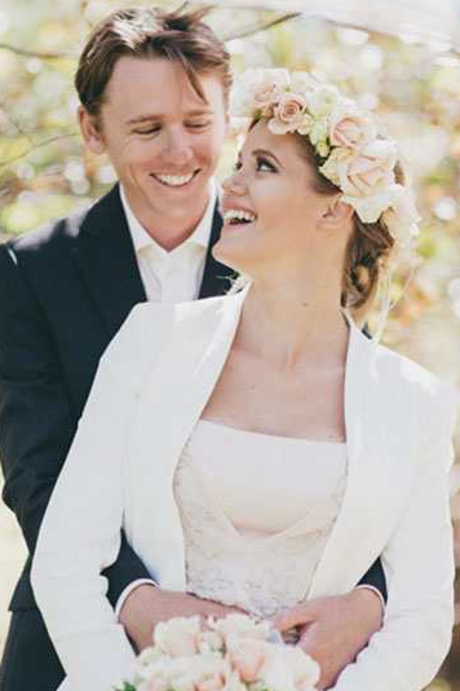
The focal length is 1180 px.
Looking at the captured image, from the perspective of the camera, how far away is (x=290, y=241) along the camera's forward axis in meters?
2.45

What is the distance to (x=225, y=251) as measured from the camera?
2.41 metres

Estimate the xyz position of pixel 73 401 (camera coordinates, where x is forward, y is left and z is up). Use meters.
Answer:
(2.70, 0.36, -0.13)

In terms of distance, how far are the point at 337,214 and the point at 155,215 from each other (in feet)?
1.90

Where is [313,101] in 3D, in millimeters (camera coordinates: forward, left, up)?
(2429, -169, 493)

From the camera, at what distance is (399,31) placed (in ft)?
10.2

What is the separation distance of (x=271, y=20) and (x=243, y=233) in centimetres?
165

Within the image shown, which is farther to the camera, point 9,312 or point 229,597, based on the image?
point 9,312

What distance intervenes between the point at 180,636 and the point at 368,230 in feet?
3.40

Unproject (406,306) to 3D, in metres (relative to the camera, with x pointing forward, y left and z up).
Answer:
(4.13, -0.61, 0.14)

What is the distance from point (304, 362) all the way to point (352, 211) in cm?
34

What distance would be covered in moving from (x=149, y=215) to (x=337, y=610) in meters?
1.14

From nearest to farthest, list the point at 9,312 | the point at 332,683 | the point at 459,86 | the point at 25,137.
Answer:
the point at 332,683
the point at 9,312
the point at 459,86
the point at 25,137

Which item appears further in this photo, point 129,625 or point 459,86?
point 459,86

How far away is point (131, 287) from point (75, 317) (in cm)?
16

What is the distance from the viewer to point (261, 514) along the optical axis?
7.60ft

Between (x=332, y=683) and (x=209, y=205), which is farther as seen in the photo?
(x=209, y=205)

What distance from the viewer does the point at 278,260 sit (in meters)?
2.45

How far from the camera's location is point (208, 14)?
140 inches

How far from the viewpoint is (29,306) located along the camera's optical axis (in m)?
2.77

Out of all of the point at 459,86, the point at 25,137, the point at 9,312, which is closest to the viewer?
the point at 9,312

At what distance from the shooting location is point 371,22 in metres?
3.13

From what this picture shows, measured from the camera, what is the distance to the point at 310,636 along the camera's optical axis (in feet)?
7.22
